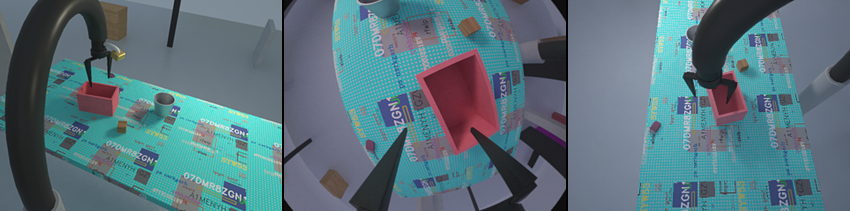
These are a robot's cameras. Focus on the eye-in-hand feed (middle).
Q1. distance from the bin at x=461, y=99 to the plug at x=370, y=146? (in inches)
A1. 10.2in

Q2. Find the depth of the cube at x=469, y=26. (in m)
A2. 0.150m

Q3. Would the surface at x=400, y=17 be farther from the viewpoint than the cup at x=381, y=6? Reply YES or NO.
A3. YES

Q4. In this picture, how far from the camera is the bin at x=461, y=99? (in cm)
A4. 21.7cm

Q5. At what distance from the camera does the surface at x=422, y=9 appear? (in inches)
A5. 6.4in

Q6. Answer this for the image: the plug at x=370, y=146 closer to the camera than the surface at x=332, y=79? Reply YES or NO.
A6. YES

